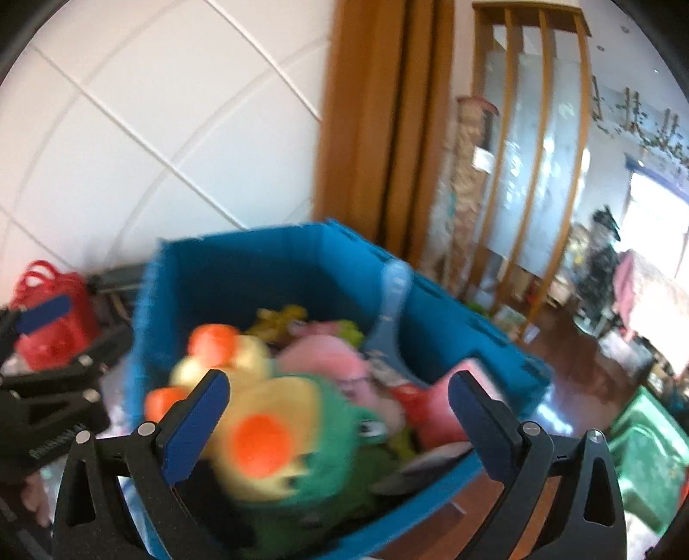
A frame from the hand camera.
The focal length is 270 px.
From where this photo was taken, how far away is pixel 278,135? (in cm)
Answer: Approx. 66.8 cm.
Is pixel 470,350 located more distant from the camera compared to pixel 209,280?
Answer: No.
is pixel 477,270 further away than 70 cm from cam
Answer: Yes.
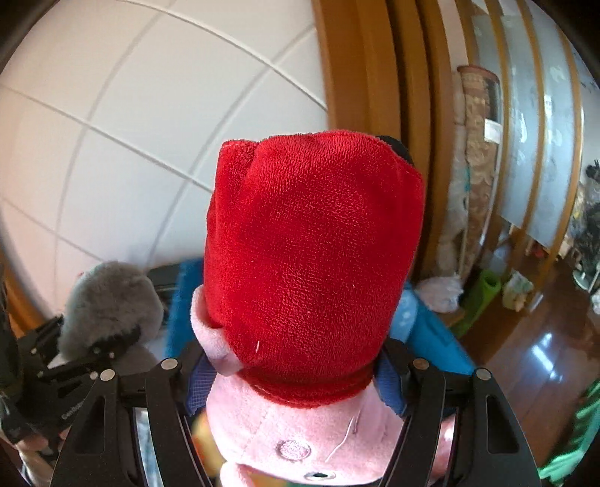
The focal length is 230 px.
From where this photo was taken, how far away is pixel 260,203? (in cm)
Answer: Approx. 7.0 cm.
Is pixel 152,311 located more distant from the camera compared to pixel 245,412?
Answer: Yes.
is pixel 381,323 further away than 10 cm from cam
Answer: No.
